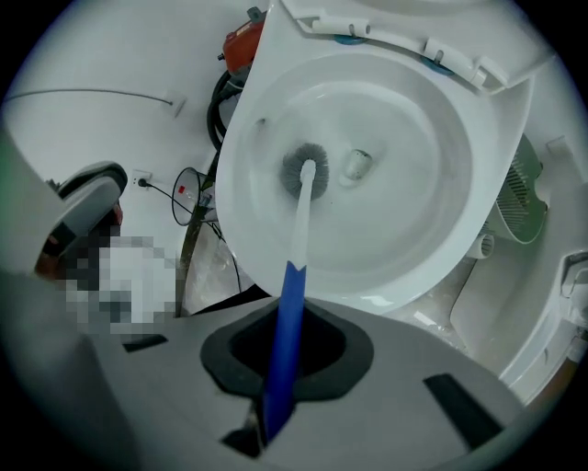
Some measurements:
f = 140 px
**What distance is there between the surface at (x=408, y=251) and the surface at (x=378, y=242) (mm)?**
Approx. 54 mm

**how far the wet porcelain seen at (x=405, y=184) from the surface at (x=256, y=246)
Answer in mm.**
Approx. 275 mm

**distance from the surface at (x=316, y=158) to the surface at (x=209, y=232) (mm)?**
Approx. 810 mm

